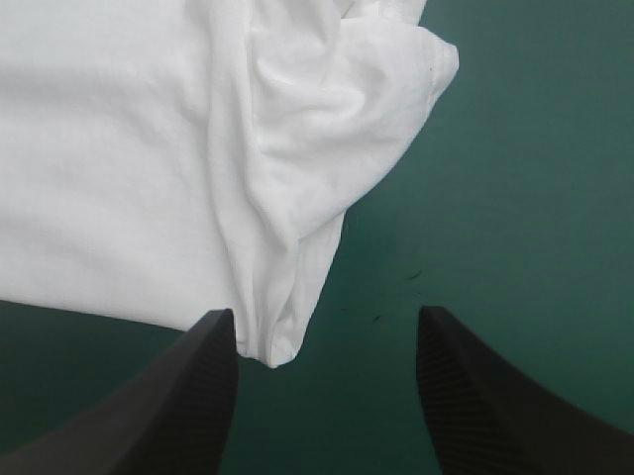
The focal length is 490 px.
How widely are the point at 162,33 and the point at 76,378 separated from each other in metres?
0.19

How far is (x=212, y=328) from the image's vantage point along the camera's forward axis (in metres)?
0.10

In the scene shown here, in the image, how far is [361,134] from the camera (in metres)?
0.25

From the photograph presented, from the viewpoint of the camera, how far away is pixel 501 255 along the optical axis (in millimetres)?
270

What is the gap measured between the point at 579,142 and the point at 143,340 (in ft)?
0.86

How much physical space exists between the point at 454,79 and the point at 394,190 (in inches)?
2.63

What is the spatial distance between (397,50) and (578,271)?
0.509ft

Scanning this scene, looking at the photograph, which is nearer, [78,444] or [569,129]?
[78,444]

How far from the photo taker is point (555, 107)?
26.3 cm

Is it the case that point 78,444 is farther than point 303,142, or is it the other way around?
point 303,142

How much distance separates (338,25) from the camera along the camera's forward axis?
24.9 centimetres

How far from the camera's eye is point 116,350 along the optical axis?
275 millimetres

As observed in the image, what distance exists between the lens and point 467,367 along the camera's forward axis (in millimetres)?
88

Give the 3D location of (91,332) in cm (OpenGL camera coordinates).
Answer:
(-12.5, -6.6, -27.4)

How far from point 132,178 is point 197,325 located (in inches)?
6.96

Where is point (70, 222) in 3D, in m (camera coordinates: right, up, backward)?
(-0.132, -0.004, -0.265)

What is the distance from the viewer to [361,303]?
273mm

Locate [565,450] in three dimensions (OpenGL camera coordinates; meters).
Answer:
(0.032, -0.030, -0.063)

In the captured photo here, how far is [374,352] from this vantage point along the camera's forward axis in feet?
0.90

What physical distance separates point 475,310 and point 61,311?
0.23 m
